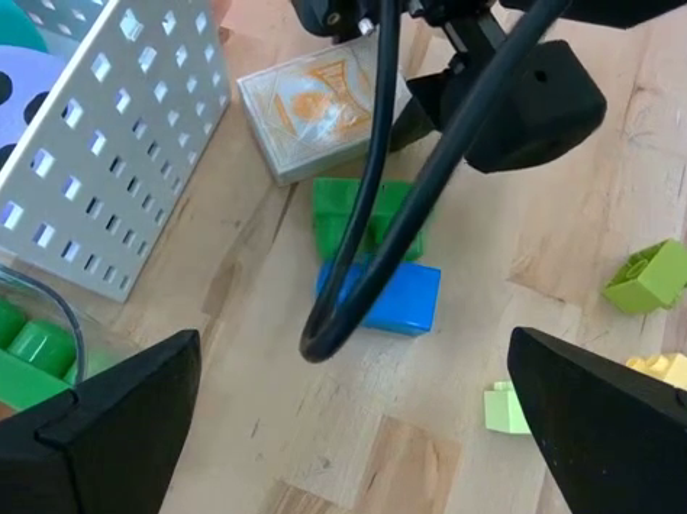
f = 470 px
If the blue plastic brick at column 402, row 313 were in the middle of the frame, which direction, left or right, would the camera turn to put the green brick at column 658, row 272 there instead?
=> Right.
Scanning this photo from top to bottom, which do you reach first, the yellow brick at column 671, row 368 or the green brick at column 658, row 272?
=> The green brick.
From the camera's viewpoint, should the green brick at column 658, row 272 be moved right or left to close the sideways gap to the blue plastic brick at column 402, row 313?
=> Left.
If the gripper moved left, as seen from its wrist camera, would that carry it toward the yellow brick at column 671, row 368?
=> No.
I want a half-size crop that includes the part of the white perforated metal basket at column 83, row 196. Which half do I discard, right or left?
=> Right.
